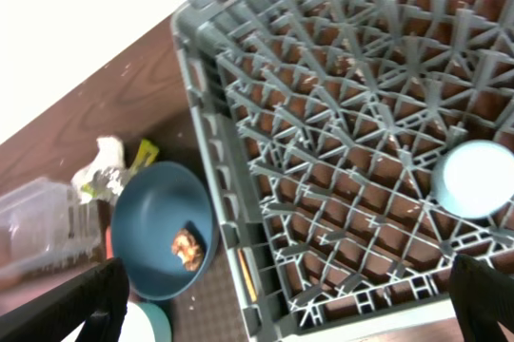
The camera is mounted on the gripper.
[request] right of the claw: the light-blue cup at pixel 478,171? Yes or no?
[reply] yes
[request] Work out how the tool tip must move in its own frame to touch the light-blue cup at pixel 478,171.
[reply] right 15.4 cm, down 3.7 cm, forward 16.1 cm
